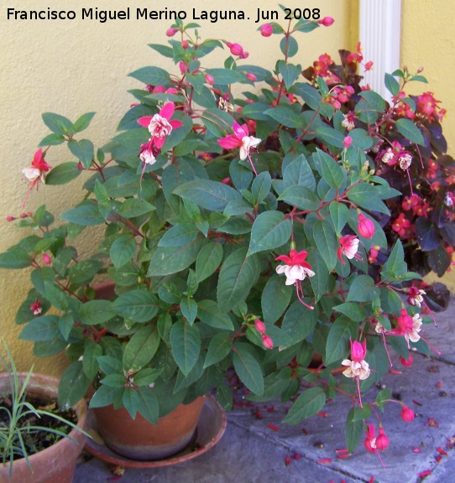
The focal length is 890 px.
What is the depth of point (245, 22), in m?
1.819
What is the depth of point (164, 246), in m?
1.225
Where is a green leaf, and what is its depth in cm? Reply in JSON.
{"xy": [208, 194], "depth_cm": 122.1}
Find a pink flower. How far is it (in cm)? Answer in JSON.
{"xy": [295, 271], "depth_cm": 112.2}
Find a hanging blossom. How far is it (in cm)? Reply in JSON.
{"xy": [357, 365], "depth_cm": 120.2}
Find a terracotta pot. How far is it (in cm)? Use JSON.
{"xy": [147, 432], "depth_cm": 146.5}
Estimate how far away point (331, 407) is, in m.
1.696
